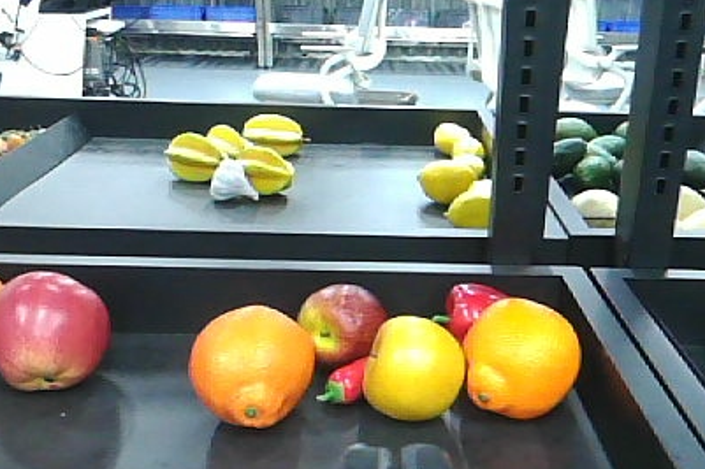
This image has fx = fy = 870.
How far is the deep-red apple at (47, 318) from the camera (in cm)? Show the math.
Physical size ≈ 9.5 cm
Edges: (47, 271), (47, 389)
Size in pixels = 389 - 271 = 118 px
Distance from the camera = focal length · physical size / size in pixels = 870 · 9.5 / 118 = 70.0 cm
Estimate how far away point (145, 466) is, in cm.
62.7
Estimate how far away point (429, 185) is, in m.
1.23
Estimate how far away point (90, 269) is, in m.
0.81
